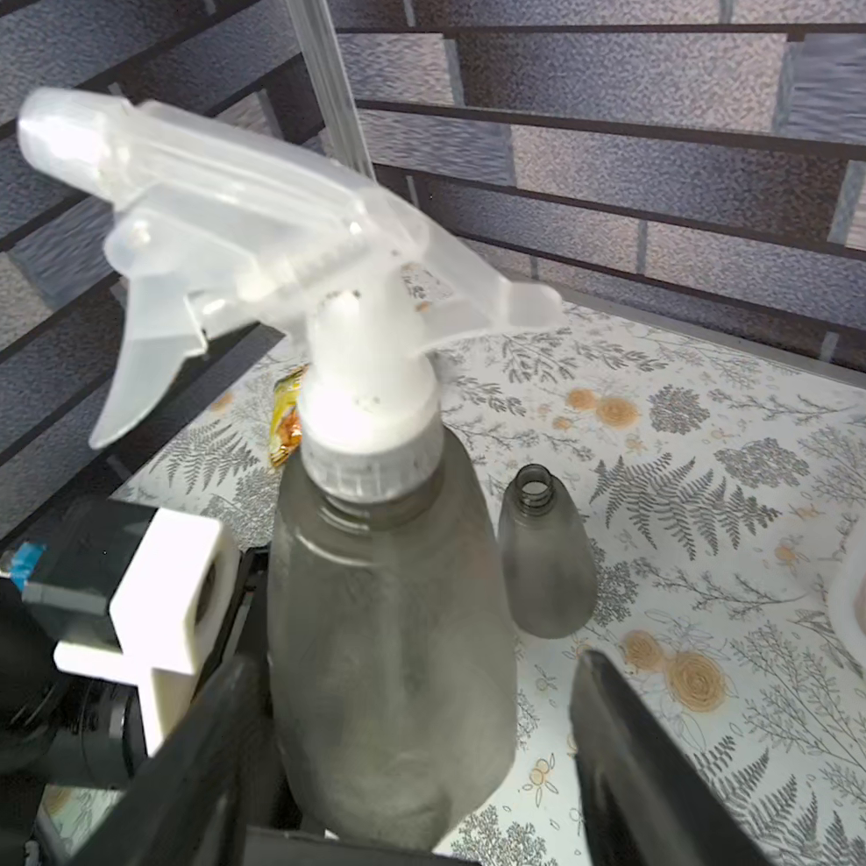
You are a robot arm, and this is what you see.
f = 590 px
For the fingers to point straight at the translucent white spray nozzle at x=251, y=231, how much horizontal and vertical travel is needed, in cm? Use a full sentence.
Answer:
You point straight at the translucent white spray nozzle at x=251, y=231 after moving 2.8 cm left and 6.0 cm up.
Looking down the gripper's axis, how far ahead of the tips is the bottle at x=550, y=575, in cm? Use a full sentence.
Answer:
The approach-axis offset between the TCP and the bottle at x=550, y=575 is 25.7 cm.
What lateral correction lines the TCP up with the bottle at x=550, y=575, in cm? Use a full sentence.
Answer:
With respect to the gripper tips, the lateral displacement of the bottle at x=550, y=575 is 10.1 cm right.
How far must you still advance to be level with the translucent white spray nozzle at x=251, y=231, in cm? Use a full sentence.
Answer:
The axial distance from the jaws to the translucent white spray nozzle at x=251, y=231 is 3.6 cm.
